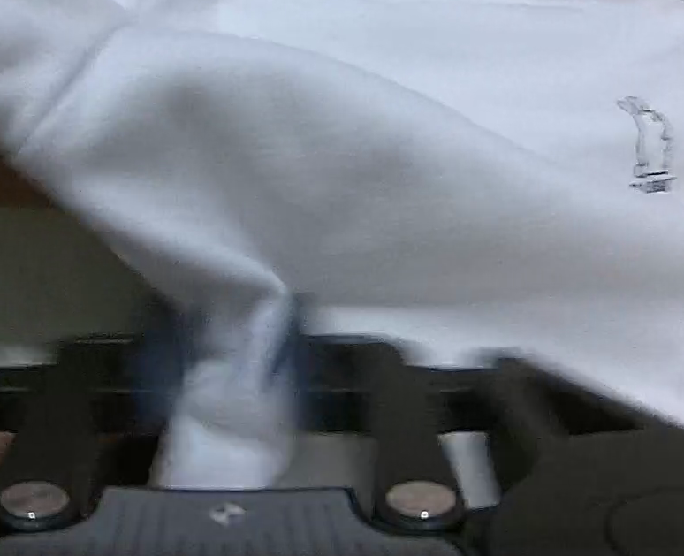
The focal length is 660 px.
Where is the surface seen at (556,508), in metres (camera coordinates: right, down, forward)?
(0.023, 0.025, 0.065)

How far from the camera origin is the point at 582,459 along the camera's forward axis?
0.238 feet

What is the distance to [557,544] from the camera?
60 millimetres

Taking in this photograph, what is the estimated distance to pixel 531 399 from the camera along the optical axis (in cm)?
8.8

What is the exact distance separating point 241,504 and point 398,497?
0.016 meters

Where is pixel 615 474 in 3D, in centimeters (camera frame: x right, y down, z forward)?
(3.2, 2.3, 6.9)

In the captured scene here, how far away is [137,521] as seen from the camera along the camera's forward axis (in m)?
0.059

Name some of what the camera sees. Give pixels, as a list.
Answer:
- white sweatshirt [393,157]
- small outline logo [649,148]

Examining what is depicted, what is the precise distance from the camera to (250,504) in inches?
2.51

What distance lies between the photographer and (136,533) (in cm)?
5.8

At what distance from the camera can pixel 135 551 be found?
56 millimetres

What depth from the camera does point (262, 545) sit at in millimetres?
59
